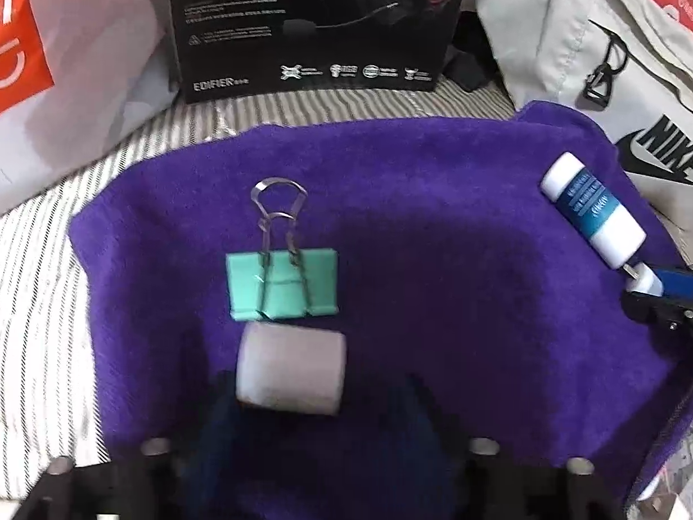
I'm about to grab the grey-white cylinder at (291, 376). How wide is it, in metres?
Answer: Roughly 0.033 m
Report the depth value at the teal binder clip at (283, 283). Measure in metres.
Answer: Roughly 0.130 m
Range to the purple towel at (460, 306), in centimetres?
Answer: Roughly 14.7 cm
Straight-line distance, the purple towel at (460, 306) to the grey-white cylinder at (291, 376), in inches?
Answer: Roughly 3.4 in
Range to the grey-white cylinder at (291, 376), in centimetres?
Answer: Roughly 10.2 cm
